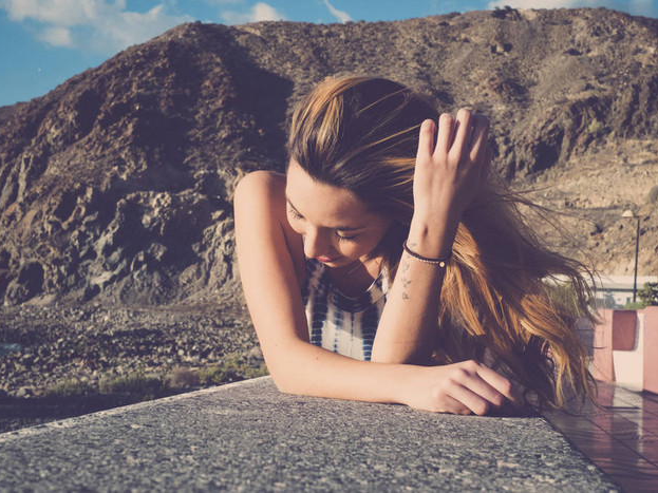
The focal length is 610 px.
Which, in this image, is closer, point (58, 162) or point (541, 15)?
point (58, 162)

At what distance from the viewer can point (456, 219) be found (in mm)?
1608

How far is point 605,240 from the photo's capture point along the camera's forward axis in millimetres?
24163

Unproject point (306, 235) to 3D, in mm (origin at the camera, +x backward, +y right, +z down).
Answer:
(-1778, -64, -31)

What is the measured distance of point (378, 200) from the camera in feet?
5.94

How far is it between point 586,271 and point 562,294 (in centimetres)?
11

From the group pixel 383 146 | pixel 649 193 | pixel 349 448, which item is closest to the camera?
pixel 349 448

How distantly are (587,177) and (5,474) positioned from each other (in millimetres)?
29066

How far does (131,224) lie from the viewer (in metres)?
26.8

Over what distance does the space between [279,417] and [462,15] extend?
45.4 meters

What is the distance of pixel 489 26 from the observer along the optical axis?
39237mm

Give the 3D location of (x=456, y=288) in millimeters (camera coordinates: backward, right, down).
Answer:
(-1822, 378, 125)

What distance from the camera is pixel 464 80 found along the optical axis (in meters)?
34.8

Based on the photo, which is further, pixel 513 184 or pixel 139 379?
pixel 513 184

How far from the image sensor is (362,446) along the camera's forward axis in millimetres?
1081

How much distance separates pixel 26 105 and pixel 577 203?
30.3 metres

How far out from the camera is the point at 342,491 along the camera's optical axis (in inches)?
32.9

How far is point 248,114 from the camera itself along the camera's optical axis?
3197 cm

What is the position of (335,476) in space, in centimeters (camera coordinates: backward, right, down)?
(-90, 1, 34)

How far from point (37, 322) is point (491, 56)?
2837 cm

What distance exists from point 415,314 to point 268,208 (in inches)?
23.7

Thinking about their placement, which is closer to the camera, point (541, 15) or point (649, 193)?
point (649, 193)

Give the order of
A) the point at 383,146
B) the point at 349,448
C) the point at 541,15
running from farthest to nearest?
the point at 541,15
the point at 383,146
the point at 349,448
